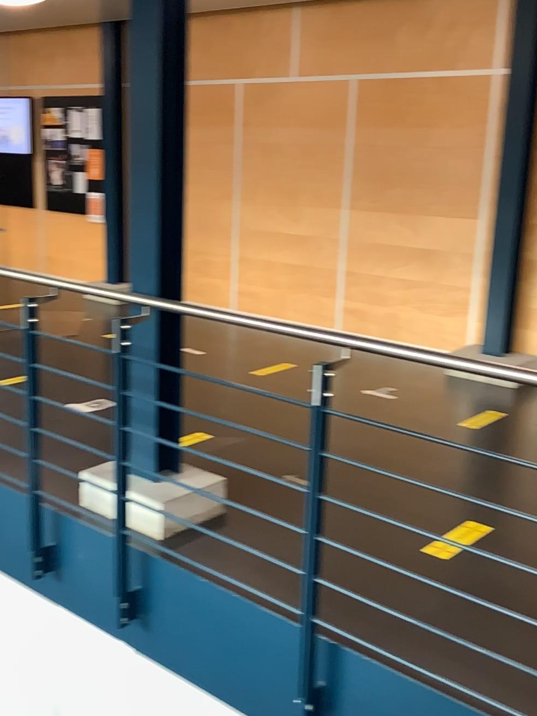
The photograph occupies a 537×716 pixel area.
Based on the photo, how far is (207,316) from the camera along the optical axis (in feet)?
9.95

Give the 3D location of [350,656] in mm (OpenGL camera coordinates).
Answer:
(258, -934, -2745)

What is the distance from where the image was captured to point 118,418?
3.25 metres

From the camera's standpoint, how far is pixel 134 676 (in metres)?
3.46

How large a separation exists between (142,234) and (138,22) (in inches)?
32.3

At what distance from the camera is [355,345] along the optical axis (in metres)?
2.68

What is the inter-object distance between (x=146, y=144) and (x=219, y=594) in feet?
5.62

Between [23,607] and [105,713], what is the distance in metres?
0.63

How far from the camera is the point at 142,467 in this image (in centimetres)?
344

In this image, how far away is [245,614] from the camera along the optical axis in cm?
300

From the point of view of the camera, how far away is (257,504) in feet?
12.1

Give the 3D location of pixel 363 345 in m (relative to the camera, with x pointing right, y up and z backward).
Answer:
(0.29, 0.04, -2.66)

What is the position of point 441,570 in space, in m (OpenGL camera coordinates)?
(0.62, -0.76, -3.14)

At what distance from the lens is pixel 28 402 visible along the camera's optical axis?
3.57 metres

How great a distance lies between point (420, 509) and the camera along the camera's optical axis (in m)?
3.88
